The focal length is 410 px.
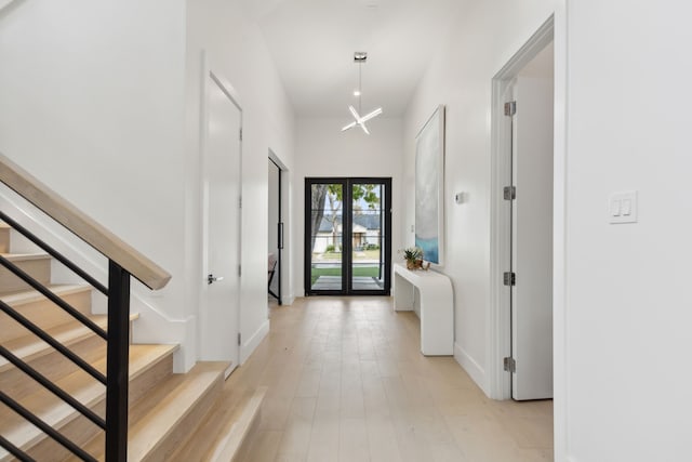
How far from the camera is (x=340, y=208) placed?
734 cm

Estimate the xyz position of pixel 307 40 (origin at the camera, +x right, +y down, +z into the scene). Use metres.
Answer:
(-0.42, -2.07, 4.48)

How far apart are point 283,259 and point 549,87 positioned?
188 inches

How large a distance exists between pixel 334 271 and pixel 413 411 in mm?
4873

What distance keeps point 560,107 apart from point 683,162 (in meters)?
0.73

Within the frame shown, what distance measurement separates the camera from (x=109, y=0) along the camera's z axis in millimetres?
2338

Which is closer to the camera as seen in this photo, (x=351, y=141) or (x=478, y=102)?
(x=478, y=102)

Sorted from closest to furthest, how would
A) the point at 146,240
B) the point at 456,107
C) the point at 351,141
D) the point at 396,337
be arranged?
the point at 146,240
the point at 456,107
the point at 396,337
the point at 351,141

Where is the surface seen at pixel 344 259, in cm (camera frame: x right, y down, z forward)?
(-3, 50, 735)

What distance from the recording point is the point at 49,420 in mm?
1380

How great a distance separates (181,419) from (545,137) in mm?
2647

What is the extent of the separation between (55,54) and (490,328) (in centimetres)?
317

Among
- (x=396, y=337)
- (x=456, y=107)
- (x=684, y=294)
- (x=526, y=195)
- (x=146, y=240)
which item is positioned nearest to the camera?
(x=684, y=294)

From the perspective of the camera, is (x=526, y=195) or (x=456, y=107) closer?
(x=526, y=195)

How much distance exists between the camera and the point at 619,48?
1548 mm

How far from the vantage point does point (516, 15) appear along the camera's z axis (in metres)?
2.52

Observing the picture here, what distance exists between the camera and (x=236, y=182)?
337cm

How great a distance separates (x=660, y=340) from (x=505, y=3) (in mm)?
2290

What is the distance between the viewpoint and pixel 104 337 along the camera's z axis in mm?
1000

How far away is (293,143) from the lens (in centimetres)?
699

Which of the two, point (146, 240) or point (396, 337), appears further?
point (396, 337)

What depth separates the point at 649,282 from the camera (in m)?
1.40

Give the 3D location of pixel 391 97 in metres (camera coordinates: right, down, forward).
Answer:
(0.71, -2.06, 6.38)
